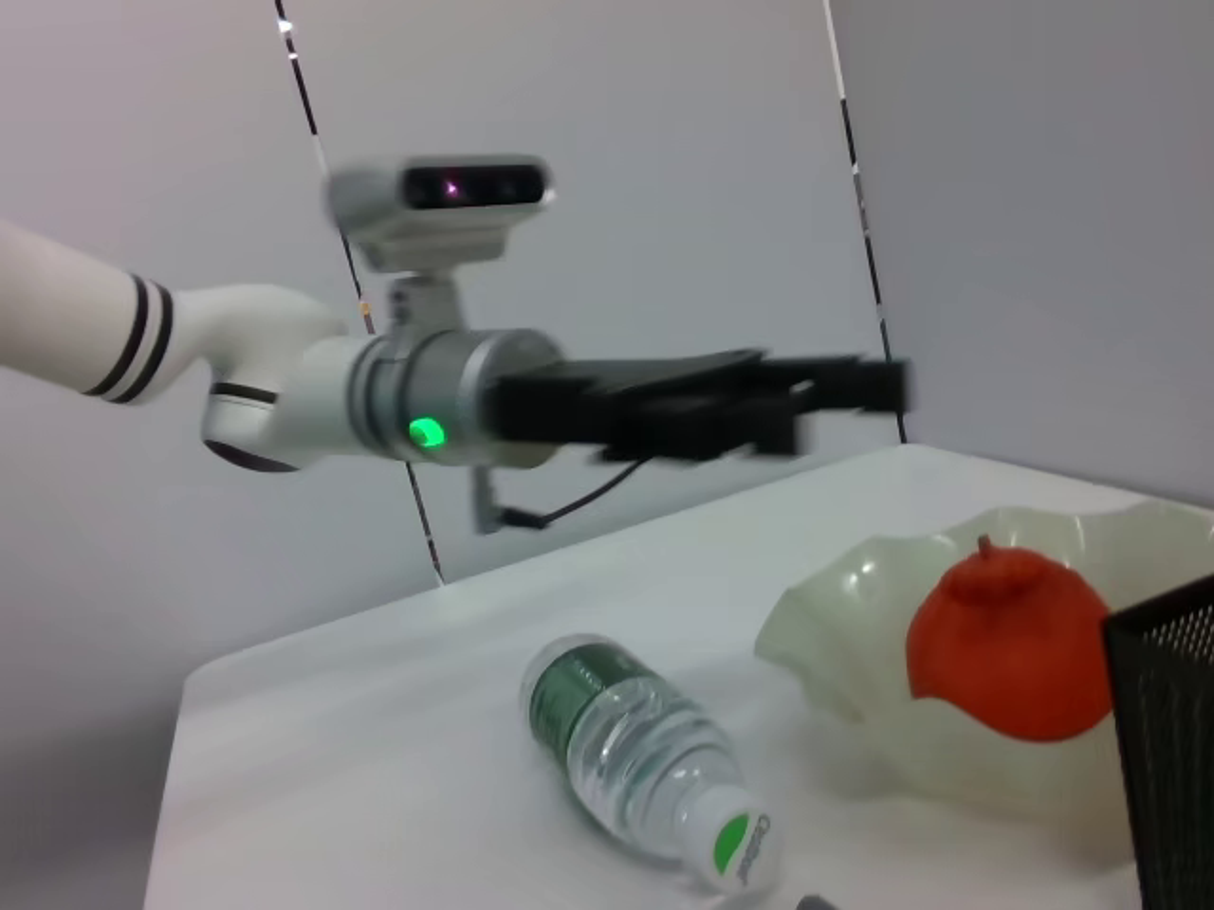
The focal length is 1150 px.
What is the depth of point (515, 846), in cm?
48.1
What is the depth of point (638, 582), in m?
0.780
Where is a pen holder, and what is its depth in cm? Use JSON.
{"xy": [1167, 742], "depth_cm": 29.9}
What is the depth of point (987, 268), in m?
0.804
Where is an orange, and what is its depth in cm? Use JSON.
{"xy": [1006, 647], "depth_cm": 46.0}
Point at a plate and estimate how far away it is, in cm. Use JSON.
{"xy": [854, 628], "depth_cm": 53.9}
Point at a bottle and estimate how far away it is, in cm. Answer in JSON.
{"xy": [645, 761], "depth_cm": 42.6}
